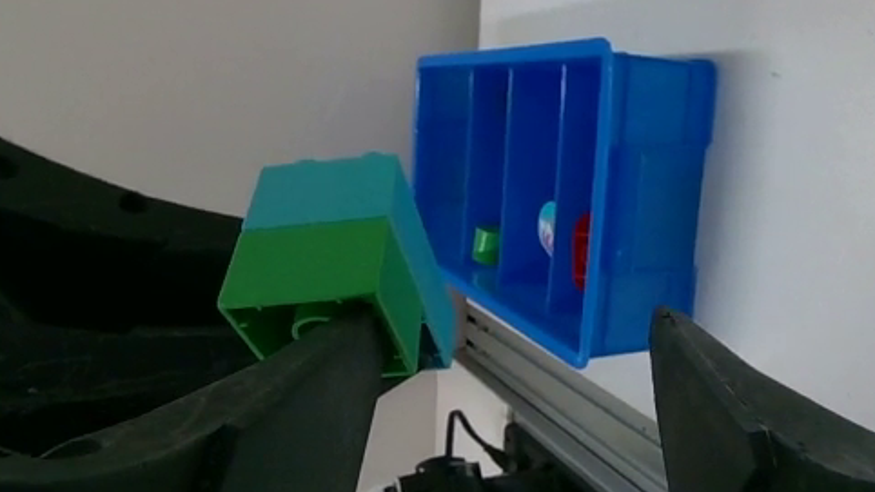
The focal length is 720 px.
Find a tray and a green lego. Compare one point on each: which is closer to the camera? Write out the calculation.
Tray: at (661, 200), depth ≈ 43.8 cm
Green lego: at (316, 273), depth ≈ 13.8 cm
Compare the depths: 13.8 < 43.8
Closer: green lego
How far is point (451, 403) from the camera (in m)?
0.841
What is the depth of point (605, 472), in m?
0.572
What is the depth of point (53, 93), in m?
0.661
